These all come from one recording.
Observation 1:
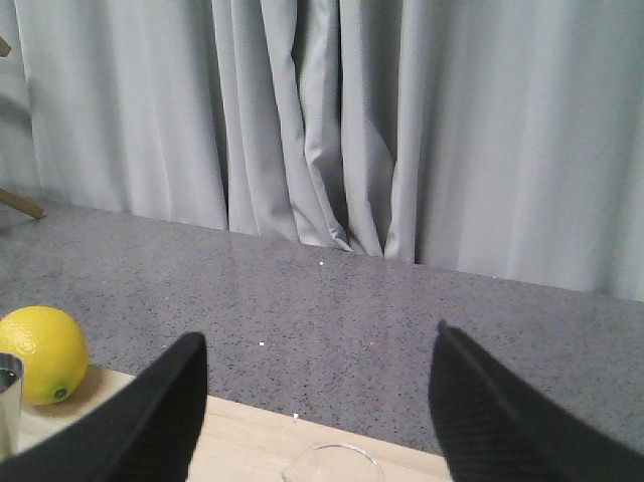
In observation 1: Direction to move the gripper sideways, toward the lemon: left.
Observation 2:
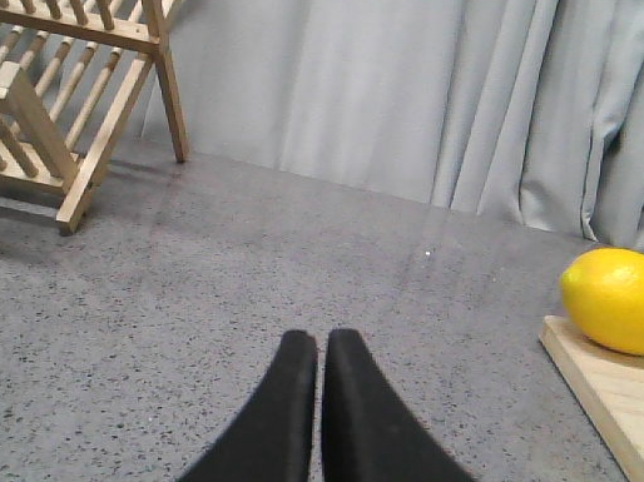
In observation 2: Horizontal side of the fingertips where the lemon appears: right
